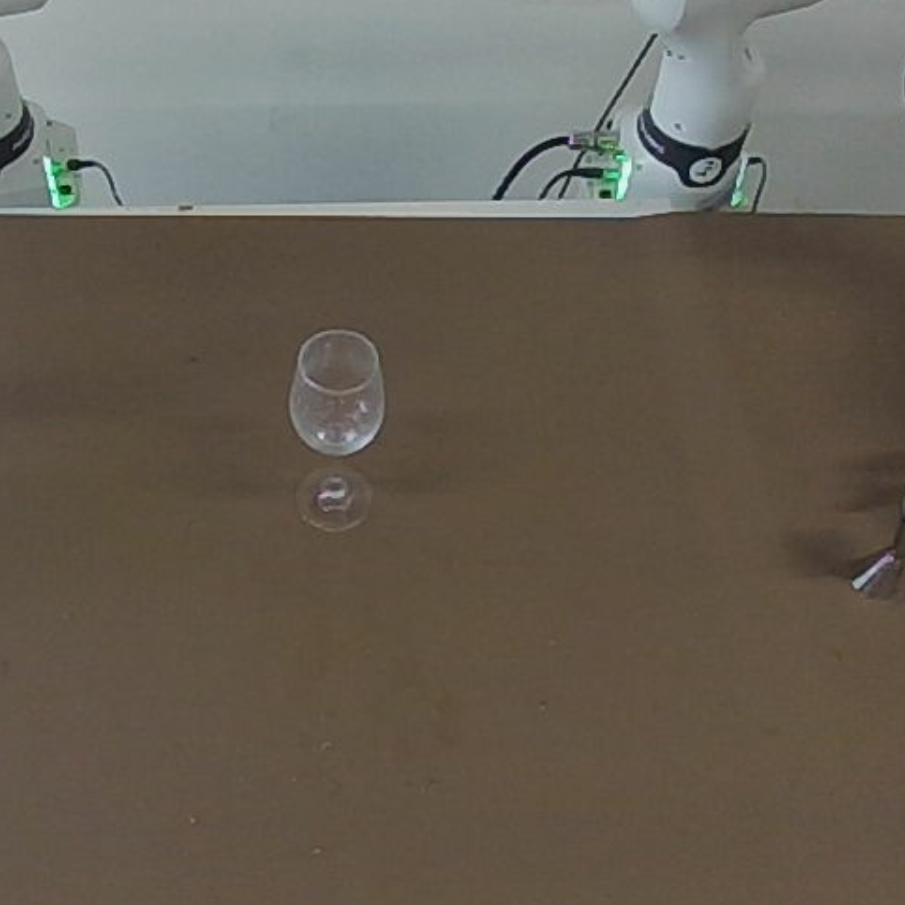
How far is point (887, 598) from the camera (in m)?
0.985
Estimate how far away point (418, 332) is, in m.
1.154
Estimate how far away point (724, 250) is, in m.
1.220
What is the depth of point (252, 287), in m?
1.186
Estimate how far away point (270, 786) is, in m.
0.881
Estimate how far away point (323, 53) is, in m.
1.812
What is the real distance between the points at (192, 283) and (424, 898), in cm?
64.1
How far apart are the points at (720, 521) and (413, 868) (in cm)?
41.7
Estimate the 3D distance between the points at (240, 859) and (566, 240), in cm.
72.5
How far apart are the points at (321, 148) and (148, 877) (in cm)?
139.0
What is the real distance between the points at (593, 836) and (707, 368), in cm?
48.6
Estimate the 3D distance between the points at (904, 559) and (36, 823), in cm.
74.1
